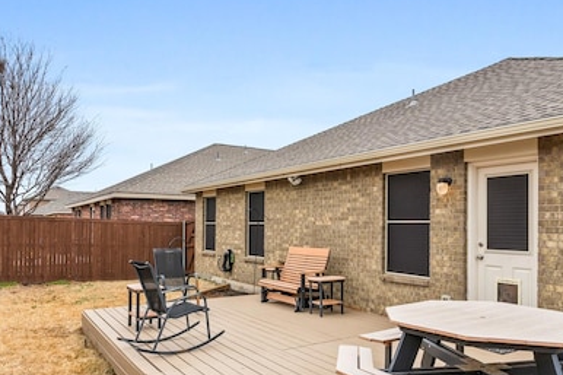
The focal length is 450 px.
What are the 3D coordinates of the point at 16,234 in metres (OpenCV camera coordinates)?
(-7.46, 1.35, 12.71)

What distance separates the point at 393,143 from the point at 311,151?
309cm

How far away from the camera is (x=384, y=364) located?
401 centimetres

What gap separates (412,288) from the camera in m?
5.91

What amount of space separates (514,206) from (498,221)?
0.25 m

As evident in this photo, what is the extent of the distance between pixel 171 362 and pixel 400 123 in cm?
543

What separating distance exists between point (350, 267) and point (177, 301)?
300 cm

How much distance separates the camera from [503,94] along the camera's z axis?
6382 mm

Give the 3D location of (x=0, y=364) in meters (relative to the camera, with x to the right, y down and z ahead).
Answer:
(-3.43, 2.17, 5.38)

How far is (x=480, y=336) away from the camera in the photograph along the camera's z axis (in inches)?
97.5

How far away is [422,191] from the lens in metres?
5.99

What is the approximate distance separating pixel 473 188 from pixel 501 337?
310 cm

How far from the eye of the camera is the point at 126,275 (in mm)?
14027

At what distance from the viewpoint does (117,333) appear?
217 inches

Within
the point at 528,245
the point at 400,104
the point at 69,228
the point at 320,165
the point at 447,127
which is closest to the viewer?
the point at 528,245

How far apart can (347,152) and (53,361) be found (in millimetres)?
5014

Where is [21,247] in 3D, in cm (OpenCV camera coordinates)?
(-736, 172, 1273)

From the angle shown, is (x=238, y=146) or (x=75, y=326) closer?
(x=75, y=326)

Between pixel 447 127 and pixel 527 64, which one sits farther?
pixel 527 64

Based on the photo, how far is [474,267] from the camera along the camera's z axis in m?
5.16

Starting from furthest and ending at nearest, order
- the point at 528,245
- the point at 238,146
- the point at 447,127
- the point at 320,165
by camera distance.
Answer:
the point at 238,146 → the point at 320,165 → the point at 447,127 → the point at 528,245

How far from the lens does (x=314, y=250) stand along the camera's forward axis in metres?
7.24

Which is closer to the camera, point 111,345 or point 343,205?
point 111,345
